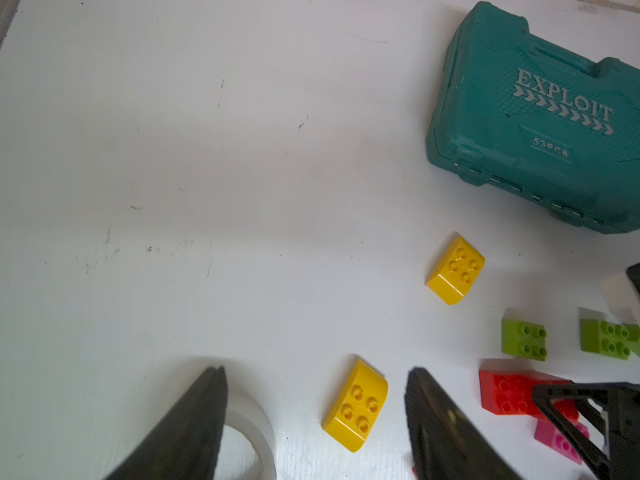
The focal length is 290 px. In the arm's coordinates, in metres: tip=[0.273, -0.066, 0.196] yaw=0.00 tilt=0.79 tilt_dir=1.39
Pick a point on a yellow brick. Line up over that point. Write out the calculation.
Yellow brick: at (351, 419)
Where the gripper would land: (281, 339)
Offset right in the picture ≈ 0.058 m
Offset up in the picture ≈ -0.057 m
Picture right, in the arm's axes = (cos(yaw), sin(yaw)) = (cos(0.00), sin(0.00)) = (1.000, 0.000)
Picture up, in the arm's axes = (-sin(yaw), cos(yaw)) = (0.000, 1.000)
Move = offset right * picture right + offset up * picture up = 0.058 * (1.000, 0.000) + (-0.057) * (0.000, 1.000) = (0.058, -0.057) m
Goal = tip + move = (0.273, -0.066) + (0.058, -0.057) = (0.331, -0.123) m
Length of the move = sqrt(0.058^2 + (-0.057)^2) = 0.081 m
Lined up to begin with (within 0.02 m)? 0.081 >= 0.02, so no
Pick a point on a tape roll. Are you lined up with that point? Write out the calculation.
Tape roll: at (246, 417)
Where the gripper would land: (281, 339)
Offset right in the picture ≈ -0.026 m
Offset up in the picture ≈ -0.046 m
Picture right, in the arm's axes = (cos(yaw), sin(yaw)) = (cos(0.00), sin(0.00)) = (1.000, 0.000)
Picture up, in the arm's axes = (-sin(yaw), cos(yaw)) = (0.000, 1.000)
Move = offset right * picture right + offset up * picture up = -0.026 * (1.000, 0.000) + (-0.046) * (0.000, 1.000) = (-0.026, -0.046) m
Goal = tip + move = (0.273, -0.066) + (-0.026, -0.046) = (0.247, -0.112) m
Length of the move = sqrt((-0.026)^2 + (-0.046)^2) = 0.053 m
Lined up (within 0.02 m)? 0.053 >= 0.02, so no
